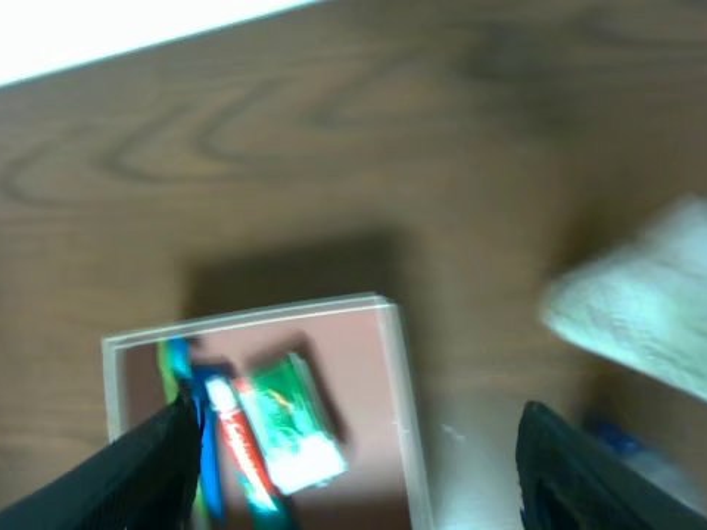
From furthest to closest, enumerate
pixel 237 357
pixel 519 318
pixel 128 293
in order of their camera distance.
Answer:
pixel 128 293 > pixel 237 357 > pixel 519 318

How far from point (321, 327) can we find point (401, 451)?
4.43 inches

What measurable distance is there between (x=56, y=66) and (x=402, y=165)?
347mm

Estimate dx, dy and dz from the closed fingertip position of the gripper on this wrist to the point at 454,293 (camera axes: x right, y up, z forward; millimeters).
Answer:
(78, 12, 276)

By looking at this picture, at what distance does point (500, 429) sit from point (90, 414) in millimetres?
343

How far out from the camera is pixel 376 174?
0.39 meters

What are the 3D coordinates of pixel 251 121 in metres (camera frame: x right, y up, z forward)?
(-0.089, 0.125, 0.415)

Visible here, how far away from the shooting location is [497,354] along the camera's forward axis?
0.36 meters

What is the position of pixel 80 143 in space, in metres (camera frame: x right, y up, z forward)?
(-0.253, 0.113, 0.442)

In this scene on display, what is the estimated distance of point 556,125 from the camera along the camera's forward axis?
37.0 centimetres

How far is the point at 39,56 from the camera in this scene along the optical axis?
0.44 metres

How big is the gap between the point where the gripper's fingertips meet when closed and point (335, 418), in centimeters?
29.3

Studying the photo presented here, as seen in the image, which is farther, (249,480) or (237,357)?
(237,357)

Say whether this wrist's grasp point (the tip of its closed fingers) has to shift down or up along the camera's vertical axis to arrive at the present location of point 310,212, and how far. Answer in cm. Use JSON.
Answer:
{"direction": "up", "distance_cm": 7.8}

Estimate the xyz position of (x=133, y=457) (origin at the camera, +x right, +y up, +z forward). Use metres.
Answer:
(-0.032, -0.028, 0.069)

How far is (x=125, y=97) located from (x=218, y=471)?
34.0 cm

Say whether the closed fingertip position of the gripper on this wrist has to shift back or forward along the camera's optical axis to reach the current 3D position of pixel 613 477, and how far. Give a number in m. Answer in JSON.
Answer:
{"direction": "back", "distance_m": 0.031}

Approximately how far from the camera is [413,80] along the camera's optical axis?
393mm

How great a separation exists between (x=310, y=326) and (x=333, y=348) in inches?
1.02

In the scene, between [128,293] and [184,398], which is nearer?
[184,398]

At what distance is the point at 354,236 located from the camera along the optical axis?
0.39 metres

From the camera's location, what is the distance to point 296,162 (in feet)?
1.32

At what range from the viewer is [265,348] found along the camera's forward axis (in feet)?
1.28

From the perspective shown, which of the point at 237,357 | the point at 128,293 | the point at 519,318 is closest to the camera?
the point at 519,318

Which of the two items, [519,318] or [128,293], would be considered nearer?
[519,318]

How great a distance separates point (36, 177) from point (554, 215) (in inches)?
18.16

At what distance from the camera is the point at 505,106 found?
0.38 meters
